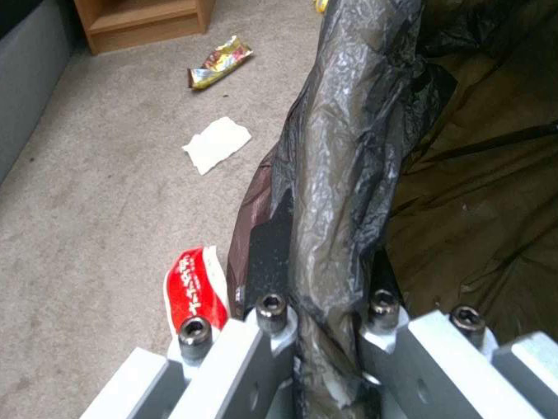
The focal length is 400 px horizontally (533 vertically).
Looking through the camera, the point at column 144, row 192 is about 76.8 centimetres away.
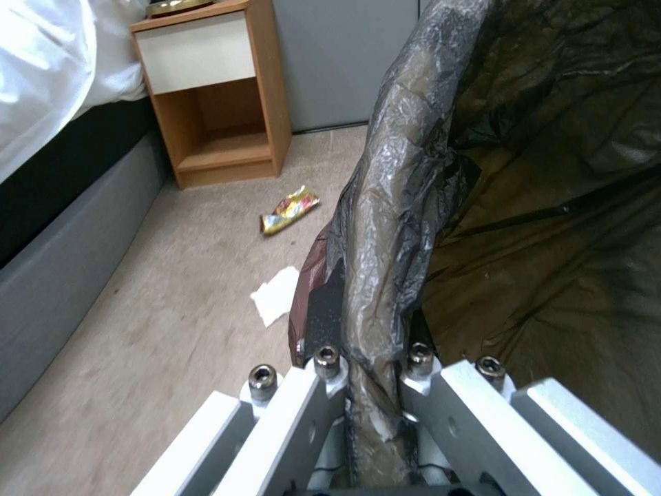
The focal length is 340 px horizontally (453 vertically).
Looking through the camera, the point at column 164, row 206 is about 106.3 centimetres away.
